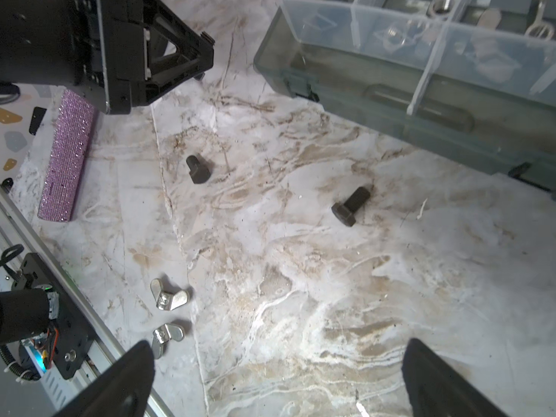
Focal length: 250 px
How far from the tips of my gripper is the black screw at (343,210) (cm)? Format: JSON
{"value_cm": 14.6}
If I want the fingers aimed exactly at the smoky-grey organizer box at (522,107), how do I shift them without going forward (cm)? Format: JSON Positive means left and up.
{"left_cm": -19.1, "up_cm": 6.5}
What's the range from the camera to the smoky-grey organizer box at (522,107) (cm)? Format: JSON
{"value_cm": 20.1}
